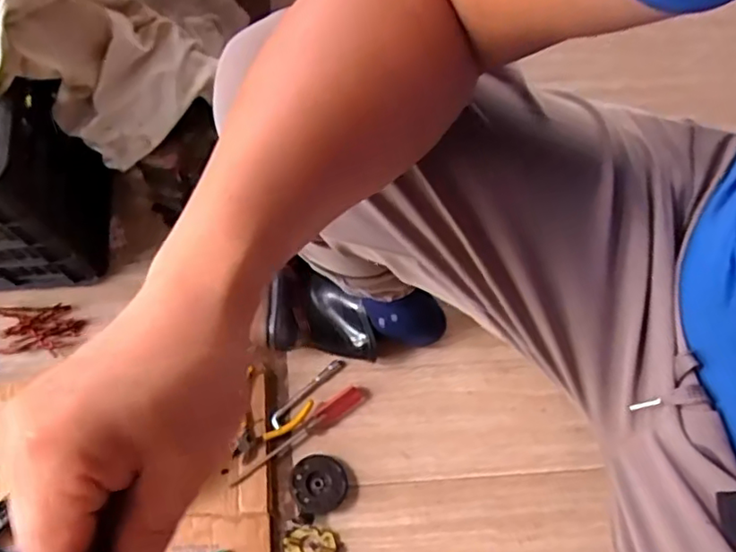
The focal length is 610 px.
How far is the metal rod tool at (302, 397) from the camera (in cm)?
79.5
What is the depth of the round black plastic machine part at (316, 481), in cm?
75.8
